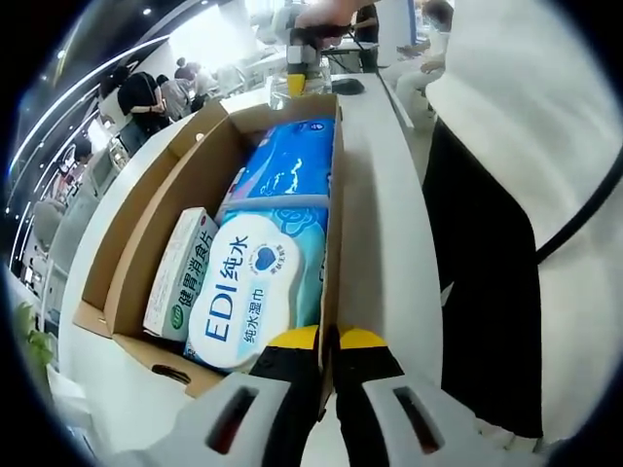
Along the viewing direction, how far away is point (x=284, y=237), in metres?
Maybe 0.136 metres.
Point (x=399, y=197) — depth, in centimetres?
I'd say 22.2 centimetres.
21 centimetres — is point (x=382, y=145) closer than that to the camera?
no
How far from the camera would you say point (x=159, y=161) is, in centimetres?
25.5 centimetres or so.
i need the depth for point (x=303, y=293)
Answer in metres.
I'd estimate 0.120 metres.
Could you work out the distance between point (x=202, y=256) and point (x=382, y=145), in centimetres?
Somewhere around 27.5 centimetres.
